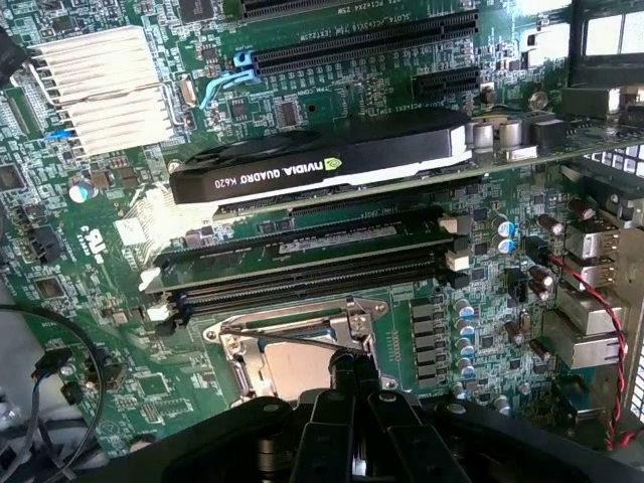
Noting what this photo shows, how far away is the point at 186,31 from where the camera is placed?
0.16 m

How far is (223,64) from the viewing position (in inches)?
6.41

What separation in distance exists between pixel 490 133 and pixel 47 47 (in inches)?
6.52

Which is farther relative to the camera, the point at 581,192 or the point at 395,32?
the point at 581,192

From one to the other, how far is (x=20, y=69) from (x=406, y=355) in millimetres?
230

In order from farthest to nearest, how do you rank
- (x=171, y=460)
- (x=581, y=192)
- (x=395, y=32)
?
(x=581, y=192)
(x=395, y=32)
(x=171, y=460)

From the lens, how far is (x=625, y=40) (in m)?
0.14

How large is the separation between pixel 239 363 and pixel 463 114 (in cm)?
17.2

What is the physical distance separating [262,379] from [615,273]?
191 millimetres

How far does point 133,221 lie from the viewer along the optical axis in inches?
7.51

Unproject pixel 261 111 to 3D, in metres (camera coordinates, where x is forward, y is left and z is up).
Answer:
(0.171, 0.026, 0.058)

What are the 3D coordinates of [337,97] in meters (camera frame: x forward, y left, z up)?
(0.169, -0.007, 0.064)

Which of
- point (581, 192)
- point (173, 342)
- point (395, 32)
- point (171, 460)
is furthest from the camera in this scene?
point (173, 342)

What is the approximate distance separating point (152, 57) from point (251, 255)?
9.2cm

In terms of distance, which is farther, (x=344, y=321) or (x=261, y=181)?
(x=344, y=321)

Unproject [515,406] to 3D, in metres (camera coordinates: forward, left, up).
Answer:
(0.249, -0.123, -0.102)

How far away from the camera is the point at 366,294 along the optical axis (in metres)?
0.21

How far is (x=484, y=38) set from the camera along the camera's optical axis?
16.1 cm

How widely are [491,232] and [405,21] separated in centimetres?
10.6

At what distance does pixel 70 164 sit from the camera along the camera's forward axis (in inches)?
7.02

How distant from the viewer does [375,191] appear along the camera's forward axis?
0.11 m

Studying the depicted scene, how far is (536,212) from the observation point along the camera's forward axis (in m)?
0.19

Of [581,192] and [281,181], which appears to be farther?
[581,192]
